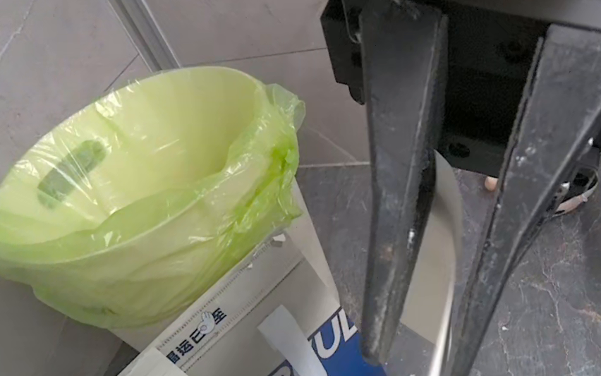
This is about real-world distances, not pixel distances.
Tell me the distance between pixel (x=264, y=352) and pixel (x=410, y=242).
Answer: 12.1 inches
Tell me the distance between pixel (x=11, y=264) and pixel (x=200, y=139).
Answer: 9.6 inches
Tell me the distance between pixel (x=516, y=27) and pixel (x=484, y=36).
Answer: 0.3 inches
